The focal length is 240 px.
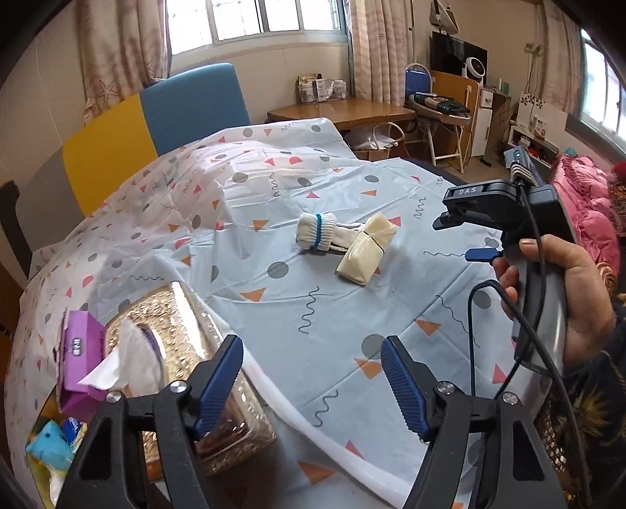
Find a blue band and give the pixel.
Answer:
(319,231)

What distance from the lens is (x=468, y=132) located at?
4.438 feet

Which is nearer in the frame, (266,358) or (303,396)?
(303,396)

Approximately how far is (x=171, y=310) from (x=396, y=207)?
39.4cm

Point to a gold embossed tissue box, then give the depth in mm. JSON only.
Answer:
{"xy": [176, 352], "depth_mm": 159}

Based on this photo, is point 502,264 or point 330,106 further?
point 330,106

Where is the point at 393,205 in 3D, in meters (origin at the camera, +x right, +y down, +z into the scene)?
(0.154, -0.127, 0.419)

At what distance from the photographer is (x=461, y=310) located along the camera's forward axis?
0.869ft

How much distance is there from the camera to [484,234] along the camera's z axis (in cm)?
34.7

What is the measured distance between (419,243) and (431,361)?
7.56 inches

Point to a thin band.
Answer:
(375, 240)

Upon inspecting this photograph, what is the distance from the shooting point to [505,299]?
13.9 cm

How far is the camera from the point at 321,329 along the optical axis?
278mm

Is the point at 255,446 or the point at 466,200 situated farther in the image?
the point at 466,200

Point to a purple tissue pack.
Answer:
(80, 354)

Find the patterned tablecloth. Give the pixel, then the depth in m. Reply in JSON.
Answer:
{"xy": [313, 313], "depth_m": 0.294}

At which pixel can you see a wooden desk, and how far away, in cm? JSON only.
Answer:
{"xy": [344, 112], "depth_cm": 85.3}

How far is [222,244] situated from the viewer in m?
0.356

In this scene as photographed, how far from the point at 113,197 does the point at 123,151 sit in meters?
0.173

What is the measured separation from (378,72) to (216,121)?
3.133 ft

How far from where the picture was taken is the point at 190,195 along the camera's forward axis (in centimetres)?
48.2

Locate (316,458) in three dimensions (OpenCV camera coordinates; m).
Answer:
(0.005, 0.176, 0.179)

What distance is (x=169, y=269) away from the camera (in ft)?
1.112
